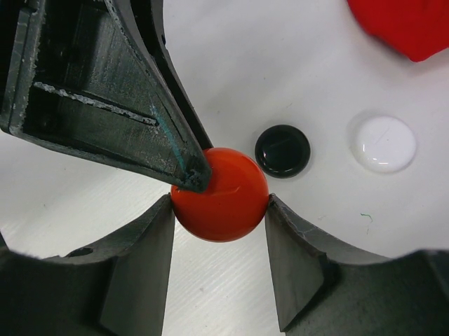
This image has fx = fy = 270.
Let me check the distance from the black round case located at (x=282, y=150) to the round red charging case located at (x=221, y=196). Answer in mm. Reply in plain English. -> Straight line: 127 millimetres.
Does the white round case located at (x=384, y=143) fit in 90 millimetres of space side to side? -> Yes
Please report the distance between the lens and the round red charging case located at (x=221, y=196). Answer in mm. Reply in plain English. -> Maybe 127 millimetres.
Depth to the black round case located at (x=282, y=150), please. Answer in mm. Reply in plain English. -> I'd say 239 millimetres.
